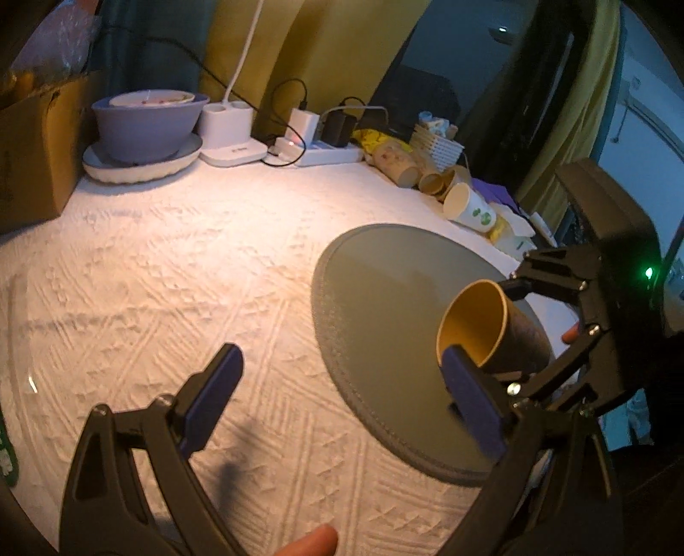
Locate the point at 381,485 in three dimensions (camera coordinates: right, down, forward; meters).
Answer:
(0.023, 0.115, 0.110)

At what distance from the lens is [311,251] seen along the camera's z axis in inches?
9.40

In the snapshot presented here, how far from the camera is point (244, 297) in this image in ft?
0.572

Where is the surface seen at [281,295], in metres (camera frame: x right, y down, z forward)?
(-0.042, 0.013, 0.188)

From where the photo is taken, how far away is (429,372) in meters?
0.177

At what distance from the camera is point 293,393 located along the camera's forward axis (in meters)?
0.138

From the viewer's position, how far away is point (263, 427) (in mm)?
116

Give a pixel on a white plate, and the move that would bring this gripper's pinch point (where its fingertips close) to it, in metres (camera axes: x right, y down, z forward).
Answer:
(142, 173), offset (-0.213, -0.147, 0.077)

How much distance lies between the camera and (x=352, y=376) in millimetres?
157

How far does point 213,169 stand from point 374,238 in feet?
0.746

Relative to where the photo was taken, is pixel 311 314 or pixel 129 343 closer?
pixel 129 343

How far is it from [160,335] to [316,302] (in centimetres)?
11.2

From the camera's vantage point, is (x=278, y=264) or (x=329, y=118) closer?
(x=278, y=264)

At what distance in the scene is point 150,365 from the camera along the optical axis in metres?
0.112

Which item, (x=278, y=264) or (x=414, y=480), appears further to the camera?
(x=278, y=264)

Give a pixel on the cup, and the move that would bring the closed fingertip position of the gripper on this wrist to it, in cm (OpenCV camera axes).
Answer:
(491, 334), offset (12.7, 1.3, 6.0)

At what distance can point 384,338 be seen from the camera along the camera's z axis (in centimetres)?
18.8

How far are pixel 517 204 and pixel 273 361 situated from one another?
0.752m

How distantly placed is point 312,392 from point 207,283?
0.341 ft

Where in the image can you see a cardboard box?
[33,149]
